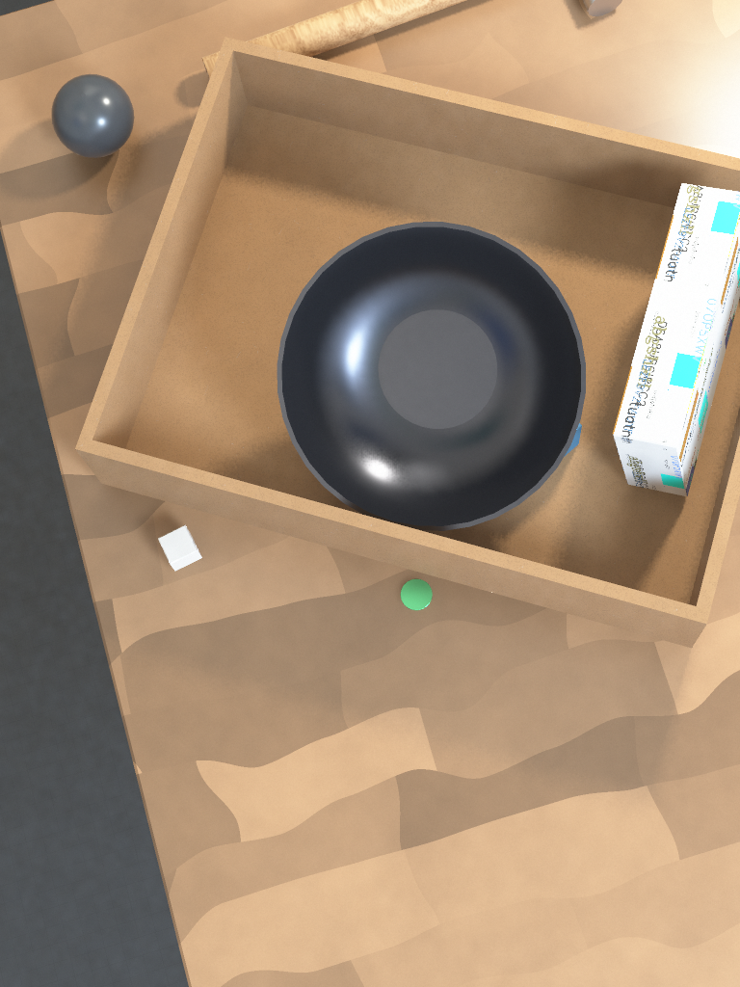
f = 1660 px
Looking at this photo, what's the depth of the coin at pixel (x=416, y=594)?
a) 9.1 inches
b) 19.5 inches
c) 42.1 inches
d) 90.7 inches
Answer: c
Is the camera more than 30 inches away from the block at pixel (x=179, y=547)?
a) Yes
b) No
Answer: a
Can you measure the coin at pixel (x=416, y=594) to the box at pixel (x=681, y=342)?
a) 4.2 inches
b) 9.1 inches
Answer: b
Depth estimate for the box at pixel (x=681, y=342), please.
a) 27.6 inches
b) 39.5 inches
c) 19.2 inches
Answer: b
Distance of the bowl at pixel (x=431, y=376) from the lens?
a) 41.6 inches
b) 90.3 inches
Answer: a
